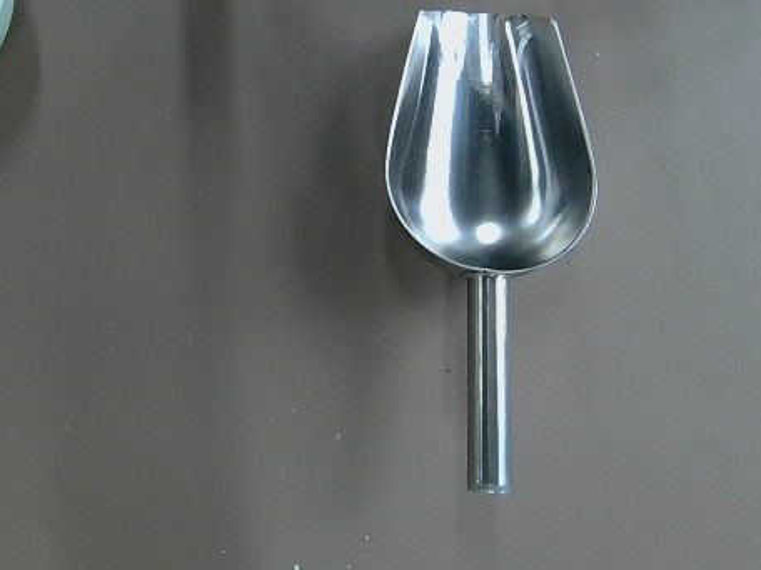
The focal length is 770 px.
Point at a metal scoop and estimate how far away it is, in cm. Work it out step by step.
Position in the image: (489, 175)
Edge pixels: (490, 15), (490, 492)
Apparent span = 492 − 15 = 477 px
Real span ≈ 23.5 cm
Depth = focal length × real span ÷ apparent span = 770 × 23.5 ÷ 477 = 37.9 cm
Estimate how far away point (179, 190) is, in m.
0.400
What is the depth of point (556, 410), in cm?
38.3
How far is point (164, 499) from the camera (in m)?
0.380
